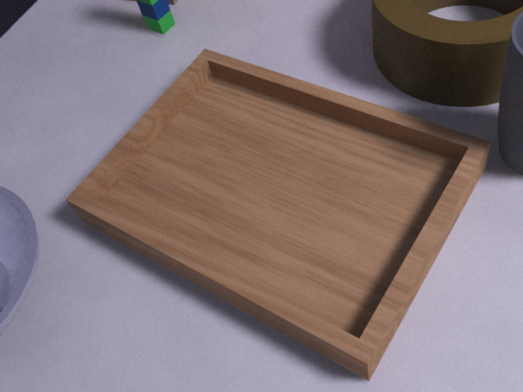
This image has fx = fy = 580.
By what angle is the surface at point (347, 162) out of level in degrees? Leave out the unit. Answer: 0
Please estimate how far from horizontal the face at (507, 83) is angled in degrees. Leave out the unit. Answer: 89
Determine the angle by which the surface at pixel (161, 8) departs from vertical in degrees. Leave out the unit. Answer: 0
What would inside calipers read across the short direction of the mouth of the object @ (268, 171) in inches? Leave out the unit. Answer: 5
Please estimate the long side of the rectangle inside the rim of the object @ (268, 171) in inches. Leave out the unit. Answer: 7
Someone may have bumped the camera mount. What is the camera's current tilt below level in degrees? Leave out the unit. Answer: 53
